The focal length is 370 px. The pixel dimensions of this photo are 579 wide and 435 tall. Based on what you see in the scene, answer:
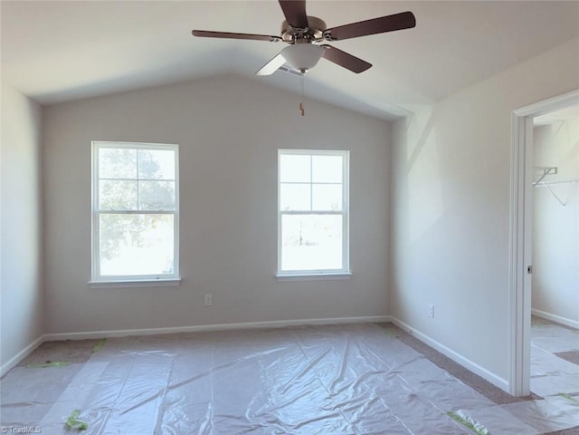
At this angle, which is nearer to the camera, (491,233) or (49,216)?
(491,233)

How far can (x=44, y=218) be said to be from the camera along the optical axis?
386 cm

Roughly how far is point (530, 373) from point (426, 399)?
3.35 feet

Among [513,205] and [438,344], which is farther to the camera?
[438,344]

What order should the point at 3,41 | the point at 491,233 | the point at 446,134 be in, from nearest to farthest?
1. the point at 3,41
2. the point at 491,233
3. the point at 446,134

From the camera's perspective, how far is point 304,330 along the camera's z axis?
13.8ft

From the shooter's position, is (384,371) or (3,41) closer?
(3,41)

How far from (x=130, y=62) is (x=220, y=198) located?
1606 millimetres

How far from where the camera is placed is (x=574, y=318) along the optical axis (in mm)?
4312

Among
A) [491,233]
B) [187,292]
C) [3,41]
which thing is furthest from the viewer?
[187,292]

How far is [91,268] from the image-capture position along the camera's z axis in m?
3.97

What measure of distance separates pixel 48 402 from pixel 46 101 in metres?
2.79

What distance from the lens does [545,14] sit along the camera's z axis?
210 centimetres

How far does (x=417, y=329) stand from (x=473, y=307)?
3.21ft

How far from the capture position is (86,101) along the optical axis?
154 inches

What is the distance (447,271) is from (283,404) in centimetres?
196

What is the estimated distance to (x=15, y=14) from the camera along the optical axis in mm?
2219

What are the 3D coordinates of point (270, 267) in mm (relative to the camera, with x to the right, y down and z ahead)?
(-228, 587, 4344)

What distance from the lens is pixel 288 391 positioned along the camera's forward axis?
281 centimetres

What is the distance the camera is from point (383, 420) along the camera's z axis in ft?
7.98

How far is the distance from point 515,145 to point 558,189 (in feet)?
8.19

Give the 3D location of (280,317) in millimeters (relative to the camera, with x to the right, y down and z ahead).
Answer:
(-112, 1176, 4367)

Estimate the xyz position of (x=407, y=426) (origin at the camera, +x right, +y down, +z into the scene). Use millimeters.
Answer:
(750, 1325, 2359)
